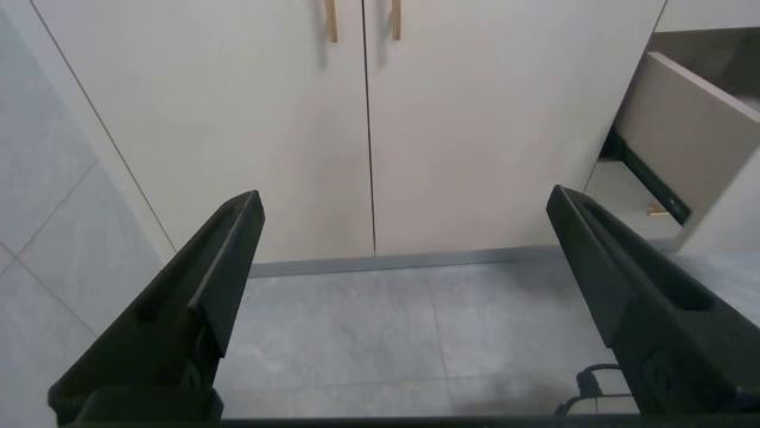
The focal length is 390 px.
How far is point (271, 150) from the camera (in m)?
0.641
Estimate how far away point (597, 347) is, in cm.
80.8
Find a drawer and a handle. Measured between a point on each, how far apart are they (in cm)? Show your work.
Drawer: pixel (686, 123), depth ~ 52.2 cm
Handle: pixel (397, 25), depth ~ 50.0 cm
Offset in the image plane ~ 41.3 cm
Depth offset = 52.2 - 50.0 = 2.2 cm
Straight-line distance = sqrt(offset in the image plane**2 + depth offset**2) = sqrt(41.3**2 + 2.2**2) = 41.4 cm
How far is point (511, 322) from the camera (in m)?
0.855
